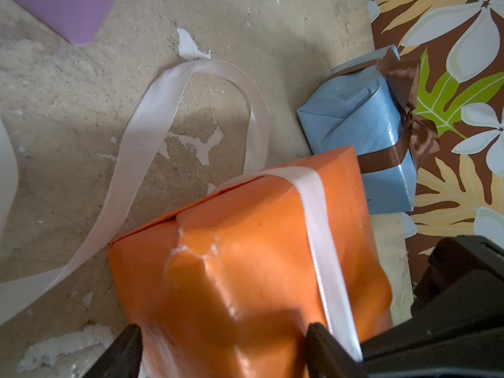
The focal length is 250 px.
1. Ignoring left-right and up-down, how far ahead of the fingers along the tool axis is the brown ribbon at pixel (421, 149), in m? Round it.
About 0.22 m.
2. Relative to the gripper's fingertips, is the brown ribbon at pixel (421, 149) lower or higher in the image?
Higher.
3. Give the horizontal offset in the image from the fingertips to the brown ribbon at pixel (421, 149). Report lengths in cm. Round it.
Right 22 cm.
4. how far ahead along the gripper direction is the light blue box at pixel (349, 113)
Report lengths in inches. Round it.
About 7 in.
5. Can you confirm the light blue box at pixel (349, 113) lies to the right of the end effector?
Yes.
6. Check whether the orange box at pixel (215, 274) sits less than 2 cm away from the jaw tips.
No.
